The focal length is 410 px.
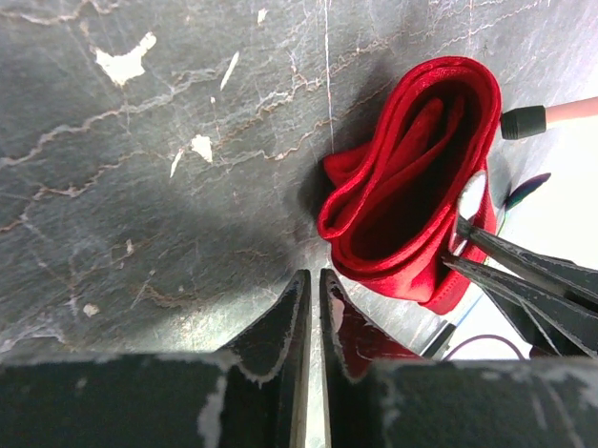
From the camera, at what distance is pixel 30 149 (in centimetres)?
6.6

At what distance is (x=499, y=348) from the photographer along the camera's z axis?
0.694 m

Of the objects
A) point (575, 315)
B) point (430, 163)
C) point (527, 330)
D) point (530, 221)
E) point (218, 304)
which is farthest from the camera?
point (530, 221)

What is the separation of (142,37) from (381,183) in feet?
0.283

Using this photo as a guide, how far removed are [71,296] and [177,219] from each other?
2.7 cm

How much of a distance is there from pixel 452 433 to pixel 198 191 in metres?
0.079

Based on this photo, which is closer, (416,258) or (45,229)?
(45,229)

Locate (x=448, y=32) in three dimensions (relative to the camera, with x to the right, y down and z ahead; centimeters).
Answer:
(5.7, -7.2, 15.3)

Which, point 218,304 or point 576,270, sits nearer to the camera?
point 218,304

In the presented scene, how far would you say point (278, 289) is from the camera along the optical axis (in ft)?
0.485

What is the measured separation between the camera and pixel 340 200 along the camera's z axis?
0.418ft

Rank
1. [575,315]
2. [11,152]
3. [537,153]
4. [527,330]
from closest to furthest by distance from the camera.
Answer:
[11,152] → [575,315] → [527,330] → [537,153]

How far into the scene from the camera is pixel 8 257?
0.072 metres

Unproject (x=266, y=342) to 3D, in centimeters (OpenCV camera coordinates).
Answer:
(-0.6, 2.4, 8.4)

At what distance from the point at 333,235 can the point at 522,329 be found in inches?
6.14

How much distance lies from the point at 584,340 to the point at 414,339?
0.245 m

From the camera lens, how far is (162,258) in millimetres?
99

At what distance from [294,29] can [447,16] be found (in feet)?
0.268

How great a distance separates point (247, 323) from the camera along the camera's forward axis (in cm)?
14.3

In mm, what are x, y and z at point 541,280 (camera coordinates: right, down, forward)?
(117, 27, 192)

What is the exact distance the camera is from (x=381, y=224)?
0.494ft

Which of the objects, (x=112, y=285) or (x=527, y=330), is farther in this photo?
(x=527, y=330)

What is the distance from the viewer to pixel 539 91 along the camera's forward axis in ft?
1.026
